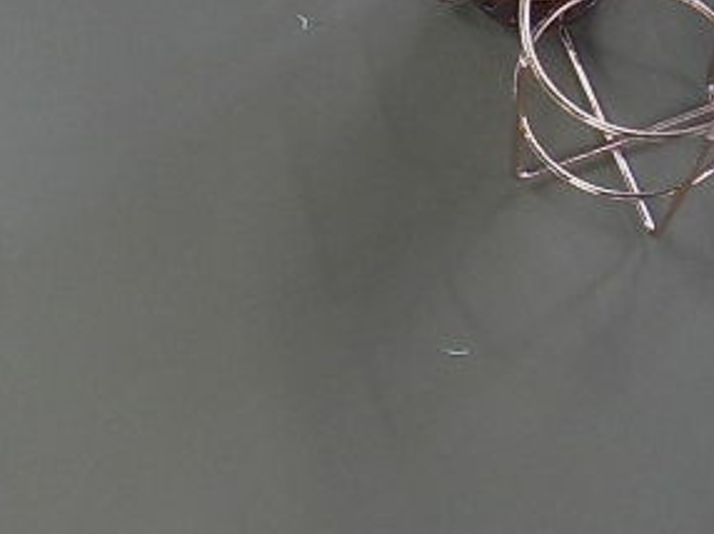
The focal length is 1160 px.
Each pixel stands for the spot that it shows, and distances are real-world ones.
Query: Any idea how far the point at column 163, row 250 is from the point at column 61, row 41?
Result: Roughly 4.4 inches.
Query: Report the depth value at the point at column 390, row 138.
Result: It's about 19.8 inches away.
Query: How far off is the point at column 163, row 250 from whoever took this picture?
Result: Estimated at 19.6 inches.
Query: What depth does the camera see the point at column 595, row 395 at?
Result: 18.3 inches, roughly.
